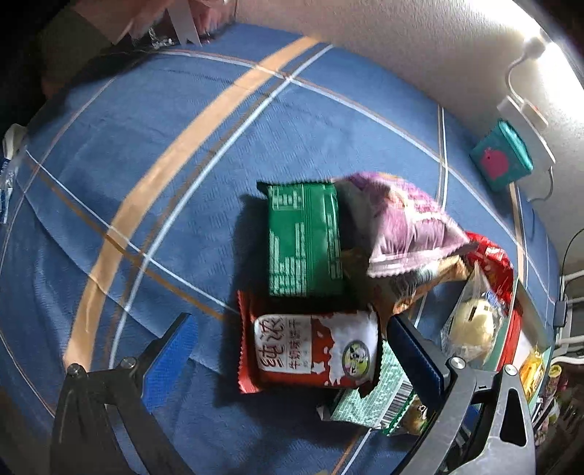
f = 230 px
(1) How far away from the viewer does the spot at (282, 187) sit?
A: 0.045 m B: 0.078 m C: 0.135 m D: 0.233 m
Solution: C
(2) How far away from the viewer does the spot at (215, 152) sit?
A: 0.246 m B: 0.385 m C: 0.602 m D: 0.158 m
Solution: D
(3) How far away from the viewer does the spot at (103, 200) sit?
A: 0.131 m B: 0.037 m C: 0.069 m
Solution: A
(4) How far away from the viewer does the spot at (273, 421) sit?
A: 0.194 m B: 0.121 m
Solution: B
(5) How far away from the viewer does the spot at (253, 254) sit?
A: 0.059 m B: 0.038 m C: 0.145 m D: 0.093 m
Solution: C
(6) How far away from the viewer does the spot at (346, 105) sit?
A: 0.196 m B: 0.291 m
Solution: A
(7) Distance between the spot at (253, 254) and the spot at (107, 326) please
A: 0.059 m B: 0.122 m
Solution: B
